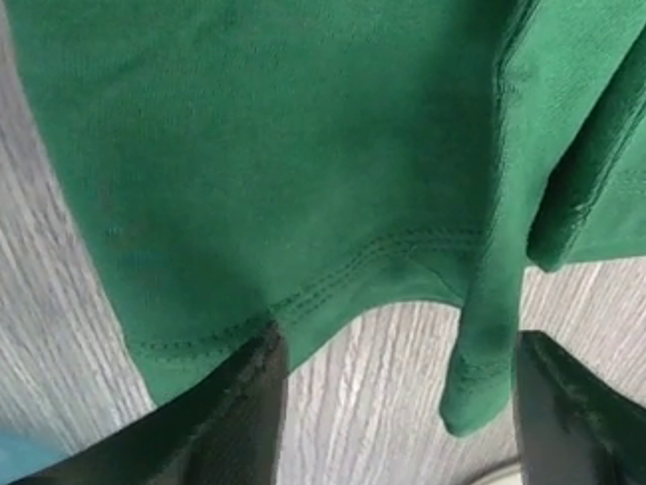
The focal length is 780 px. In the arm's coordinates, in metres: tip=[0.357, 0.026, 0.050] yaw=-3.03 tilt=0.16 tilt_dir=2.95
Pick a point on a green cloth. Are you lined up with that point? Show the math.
Green cloth: pixel (378, 32)
Spot straight below the gripper: (389, 241)
Offset right in the picture ≈ 0.000 m
Offset up in the picture ≈ 0.049 m
Picture right, in the arm's axes = (cos(yaw), sin(yaw)) = (cos(-3.03), sin(-3.03)) = (-0.994, -0.111)
Picture up, in the arm's axes = (-sin(yaw), cos(yaw)) = (0.111, -0.994)
Move = offset right × picture right + offset up × picture up = 0.000 × (-0.994, -0.111) + 0.049 × (0.111, -0.994) = (0.005, -0.049) m
Goal = tip + move = (0.357, 0.026) + (0.005, -0.049) = (0.362, -0.023) m
Distance to move = √(0.005² + (-0.049)²) = 0.049 m
Lined up (within 0.02 m)? 0.049 ≥ 0.02, so no
